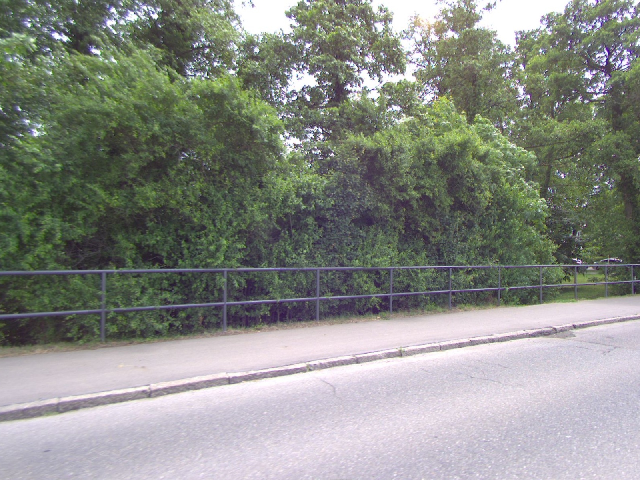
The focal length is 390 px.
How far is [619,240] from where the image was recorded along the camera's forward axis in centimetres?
1804

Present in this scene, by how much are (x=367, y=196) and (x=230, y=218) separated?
3148mm

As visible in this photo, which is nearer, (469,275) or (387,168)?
(387,168)

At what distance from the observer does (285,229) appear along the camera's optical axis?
8980 mm

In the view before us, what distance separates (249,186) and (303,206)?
1166 millimetres

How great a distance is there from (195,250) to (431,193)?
675cm

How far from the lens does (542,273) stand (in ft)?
40.7

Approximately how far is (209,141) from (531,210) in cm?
946

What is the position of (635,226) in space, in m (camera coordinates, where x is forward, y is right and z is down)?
(18.79, 15.75, -0.65)

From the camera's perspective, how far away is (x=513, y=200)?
37.2 ft

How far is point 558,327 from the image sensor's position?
8.10 meters

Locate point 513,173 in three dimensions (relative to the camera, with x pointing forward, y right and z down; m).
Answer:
(12.15, 6.15, -2.01)

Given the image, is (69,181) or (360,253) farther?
(360,253)

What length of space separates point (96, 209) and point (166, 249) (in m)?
1.31

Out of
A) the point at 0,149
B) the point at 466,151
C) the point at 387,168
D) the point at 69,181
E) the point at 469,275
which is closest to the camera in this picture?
the point at 69,181

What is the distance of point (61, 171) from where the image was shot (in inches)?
262

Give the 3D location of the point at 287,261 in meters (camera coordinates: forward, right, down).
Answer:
(8.28, -0.66, 0.43)

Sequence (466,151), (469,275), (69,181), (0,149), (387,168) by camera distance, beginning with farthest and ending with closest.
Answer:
(469,275)
(466,151)
(387,168)
(0,149)
(69,181)

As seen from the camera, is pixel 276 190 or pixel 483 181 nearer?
pixel 276 190

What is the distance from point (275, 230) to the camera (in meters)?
9.46

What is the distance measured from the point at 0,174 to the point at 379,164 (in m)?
6.95

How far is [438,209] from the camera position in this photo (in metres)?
10.3

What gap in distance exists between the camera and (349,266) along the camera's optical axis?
28.8 ft
